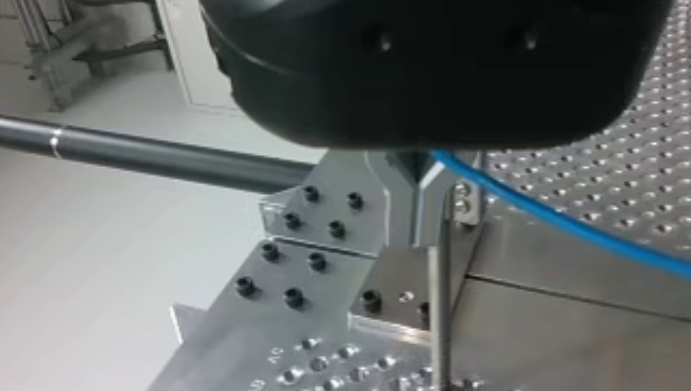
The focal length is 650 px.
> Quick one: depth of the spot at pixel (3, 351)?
About 130.4 cm
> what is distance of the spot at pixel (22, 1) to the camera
About 189.1 cm
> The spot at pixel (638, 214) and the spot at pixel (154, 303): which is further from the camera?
The spot at pixel (154, 303)
